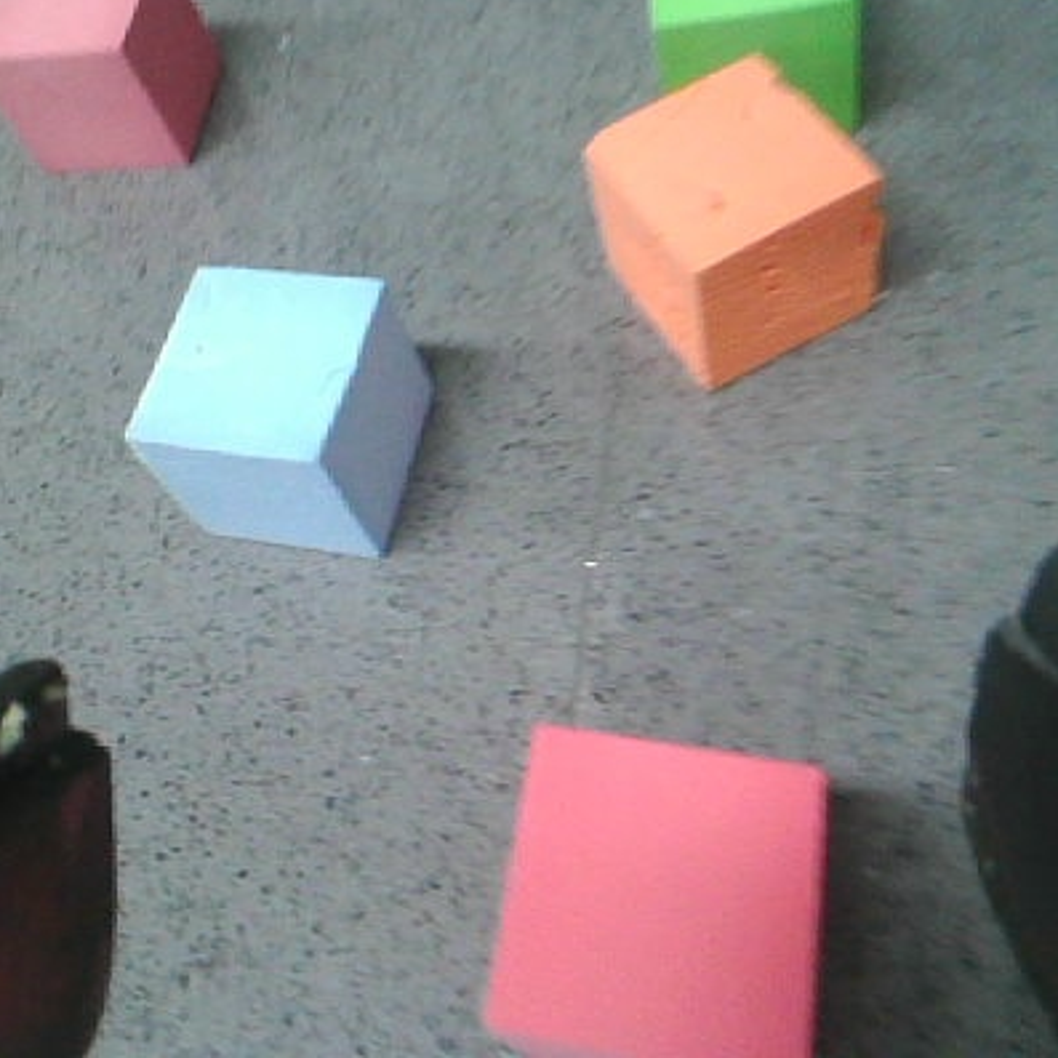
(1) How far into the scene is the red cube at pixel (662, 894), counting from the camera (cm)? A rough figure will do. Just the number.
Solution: 26
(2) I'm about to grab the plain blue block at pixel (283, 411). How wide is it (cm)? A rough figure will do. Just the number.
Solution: 8
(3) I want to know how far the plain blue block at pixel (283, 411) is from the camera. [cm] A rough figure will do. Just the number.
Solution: 35
